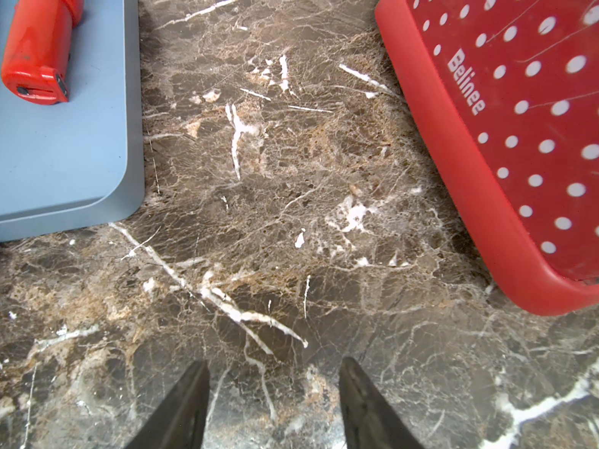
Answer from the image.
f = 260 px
Operator: If a printed copy of the photo were rotated by 180 degrees twice, where would the blue-grey storage box located at 23,170 be, left or right?
1. left
2. right
Robot: 1
Operator: If this photo were rotated 180 degrees, would the blue-grey storage box located at 23,170 end up right of centre?
1. no
2. yes
Robot: 2
